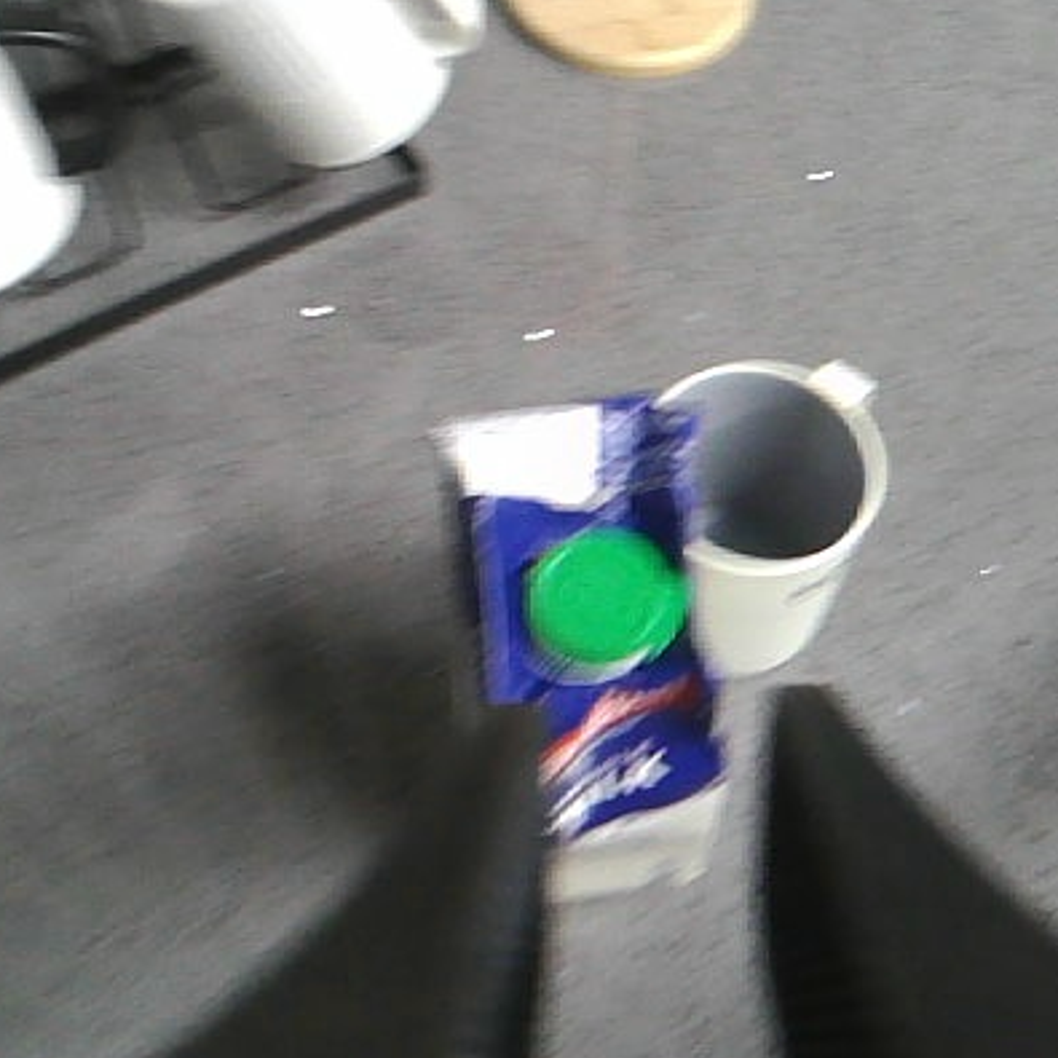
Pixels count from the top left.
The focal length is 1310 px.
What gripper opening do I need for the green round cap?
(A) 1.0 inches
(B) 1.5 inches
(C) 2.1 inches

(B)

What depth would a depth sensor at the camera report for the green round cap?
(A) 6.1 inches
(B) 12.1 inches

(B)

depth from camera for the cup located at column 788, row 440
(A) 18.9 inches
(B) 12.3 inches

(A)

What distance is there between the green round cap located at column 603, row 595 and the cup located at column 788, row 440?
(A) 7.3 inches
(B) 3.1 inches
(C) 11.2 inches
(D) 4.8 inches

(A)

